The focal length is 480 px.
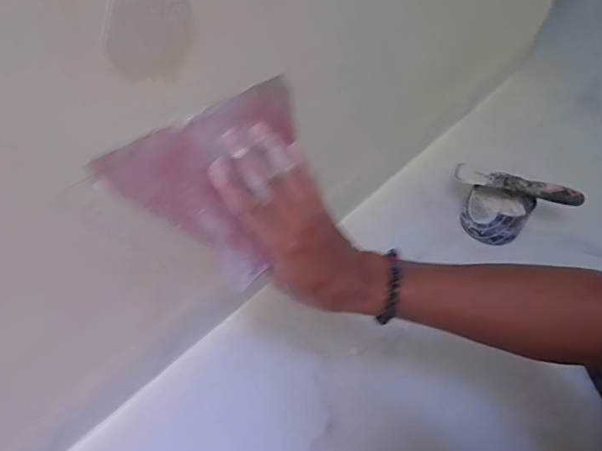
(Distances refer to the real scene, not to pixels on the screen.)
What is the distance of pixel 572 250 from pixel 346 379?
1.479ft

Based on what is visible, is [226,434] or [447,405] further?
[447,405]

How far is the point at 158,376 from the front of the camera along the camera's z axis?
24.49 inches

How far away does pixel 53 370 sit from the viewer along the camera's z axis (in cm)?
58.3

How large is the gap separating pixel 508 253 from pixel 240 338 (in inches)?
18.68

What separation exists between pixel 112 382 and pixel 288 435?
238 mm

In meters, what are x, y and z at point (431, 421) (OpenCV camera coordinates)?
(0.176, 0.268, 0.668)

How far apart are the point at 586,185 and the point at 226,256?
3.008ft

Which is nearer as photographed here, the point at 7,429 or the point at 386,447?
the point at 7,429

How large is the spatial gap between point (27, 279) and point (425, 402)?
0.547 m

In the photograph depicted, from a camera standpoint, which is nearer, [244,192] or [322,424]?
[244,192]

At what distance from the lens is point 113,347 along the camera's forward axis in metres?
0.614

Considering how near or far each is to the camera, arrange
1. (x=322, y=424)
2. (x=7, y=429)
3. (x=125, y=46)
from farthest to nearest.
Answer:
1. (x=322, y=424)
2. (x=7, y=429)
3. (x=125, y=46)

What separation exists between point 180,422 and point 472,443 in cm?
38.7

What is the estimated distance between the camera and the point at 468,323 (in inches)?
15.79

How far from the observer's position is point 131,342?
621mm

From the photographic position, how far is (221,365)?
2.123 ft

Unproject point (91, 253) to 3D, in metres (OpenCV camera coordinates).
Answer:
(-0.271, 0.037, 0.607)

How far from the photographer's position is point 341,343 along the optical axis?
712 mm

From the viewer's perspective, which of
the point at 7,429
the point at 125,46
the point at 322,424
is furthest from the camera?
the point at 322,424

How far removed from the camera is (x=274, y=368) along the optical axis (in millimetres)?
670

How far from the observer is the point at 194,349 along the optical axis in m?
0.639

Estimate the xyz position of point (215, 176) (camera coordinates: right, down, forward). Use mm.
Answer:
(-65, -37, 359)
